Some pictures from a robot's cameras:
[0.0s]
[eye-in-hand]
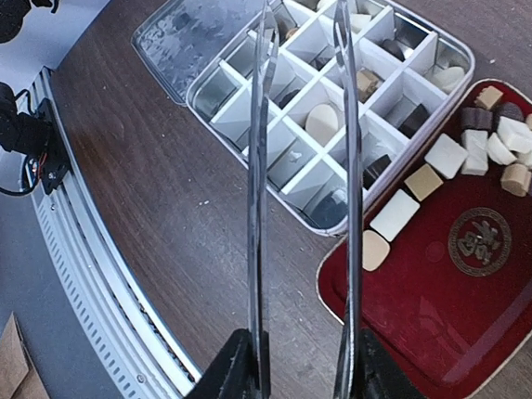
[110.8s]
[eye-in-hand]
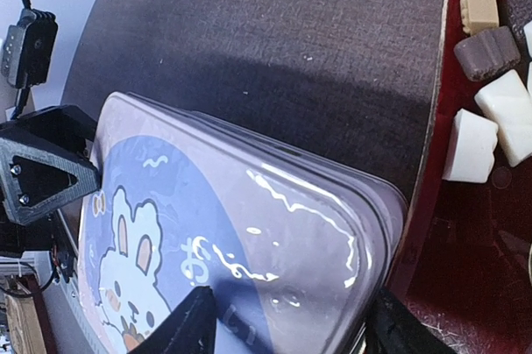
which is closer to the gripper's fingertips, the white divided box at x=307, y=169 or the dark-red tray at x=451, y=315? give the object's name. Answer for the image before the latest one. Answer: the white divided box
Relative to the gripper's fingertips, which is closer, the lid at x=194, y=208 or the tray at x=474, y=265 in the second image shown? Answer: the lid
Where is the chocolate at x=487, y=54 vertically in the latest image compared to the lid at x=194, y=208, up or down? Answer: up
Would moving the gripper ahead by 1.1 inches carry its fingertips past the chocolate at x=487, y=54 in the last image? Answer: no
